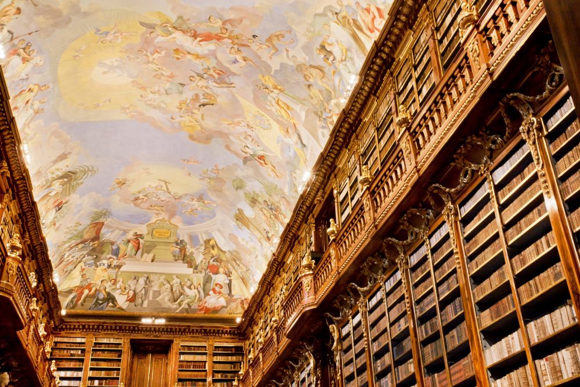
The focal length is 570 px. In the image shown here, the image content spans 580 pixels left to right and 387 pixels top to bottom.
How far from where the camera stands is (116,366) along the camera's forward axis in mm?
19172

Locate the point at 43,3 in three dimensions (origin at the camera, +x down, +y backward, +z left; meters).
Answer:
(-3.76, -11.23, 4.87)

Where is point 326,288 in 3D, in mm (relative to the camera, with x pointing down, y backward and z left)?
(1710, -10266, -656)

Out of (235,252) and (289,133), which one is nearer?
(289,133)

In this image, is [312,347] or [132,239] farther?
[132,239]

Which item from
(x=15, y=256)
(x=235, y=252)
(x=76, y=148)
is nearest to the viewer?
(x=15, y=256)

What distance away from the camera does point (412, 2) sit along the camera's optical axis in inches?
352

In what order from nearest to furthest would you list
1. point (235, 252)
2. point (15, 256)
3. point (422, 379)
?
point (422, 379), point (15, 256), point (235, 252)

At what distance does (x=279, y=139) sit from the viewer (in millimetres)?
14906

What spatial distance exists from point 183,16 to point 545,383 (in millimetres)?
10537

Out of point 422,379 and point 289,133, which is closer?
point 422,379

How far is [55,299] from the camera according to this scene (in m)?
17.9

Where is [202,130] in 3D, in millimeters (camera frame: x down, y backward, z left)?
(-1790, -16219, 2495)

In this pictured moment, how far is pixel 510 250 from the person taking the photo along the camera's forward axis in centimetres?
559

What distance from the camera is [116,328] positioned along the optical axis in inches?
776

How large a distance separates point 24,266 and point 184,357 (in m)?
7.80

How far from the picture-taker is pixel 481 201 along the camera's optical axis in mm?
6336

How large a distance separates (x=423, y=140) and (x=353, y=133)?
4057mm

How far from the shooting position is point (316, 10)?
11.4 metres

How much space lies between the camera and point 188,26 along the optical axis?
1285 centimetres

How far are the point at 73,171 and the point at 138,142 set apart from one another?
1983 millimetres

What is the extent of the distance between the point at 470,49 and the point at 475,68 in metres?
0.27

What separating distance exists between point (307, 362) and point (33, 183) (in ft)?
28.0
